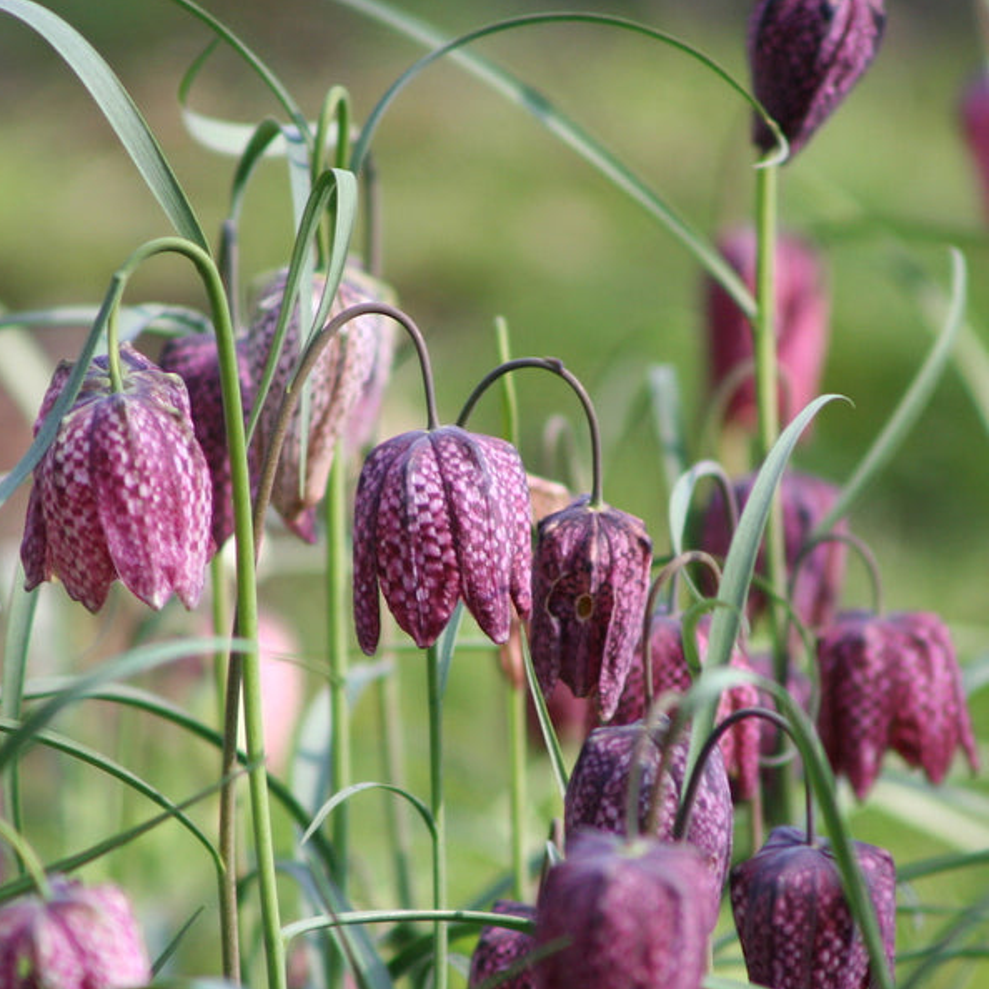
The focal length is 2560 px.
Input: Depth-wise, which is further back, the magenta flower at (120, 490) or the checkered flower bell at (330, 393)?
A: the checkered flower bell B: the magenta flower
Output: A
Input: If I drew a straight line from the checkered flower bell at (330, 393) to the magenta flower at (120, 490), how long would it be?
A: 0.128 m B: 0.069 m
Output: B
Input: Which object, the spot at (447, 468) or the spot at (768, 134), has more distance to the camera?
A: the spot at (447, 468) B: the spot at (768, 134)
Output: B
Input: What is the depth value of the spot at (578, 523)?
A: 0.374 m B: 0.255 m
Output: A
